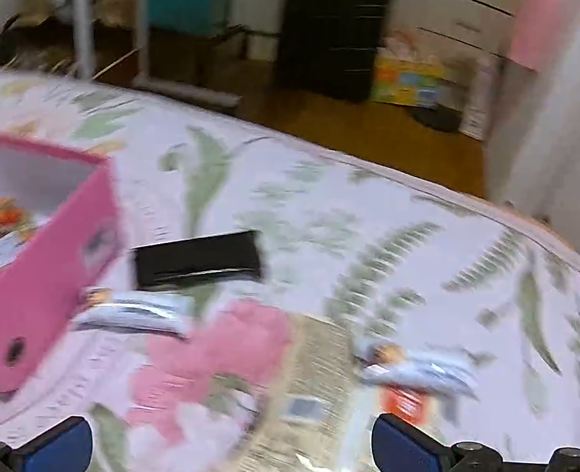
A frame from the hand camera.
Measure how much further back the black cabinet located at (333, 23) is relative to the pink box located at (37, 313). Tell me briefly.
Around 120.6 cm deeper.
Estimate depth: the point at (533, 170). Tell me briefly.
About 126.9 cm from the camera.
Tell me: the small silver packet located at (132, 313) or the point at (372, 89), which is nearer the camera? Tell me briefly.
Going with the small silver packet located at (132, 313).
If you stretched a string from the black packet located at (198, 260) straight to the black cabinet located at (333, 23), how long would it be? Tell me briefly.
137.0 cm or so.
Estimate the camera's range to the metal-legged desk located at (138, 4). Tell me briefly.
Roughly 134.3 cm.
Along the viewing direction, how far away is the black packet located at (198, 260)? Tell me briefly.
It's about 43.8 cm away.
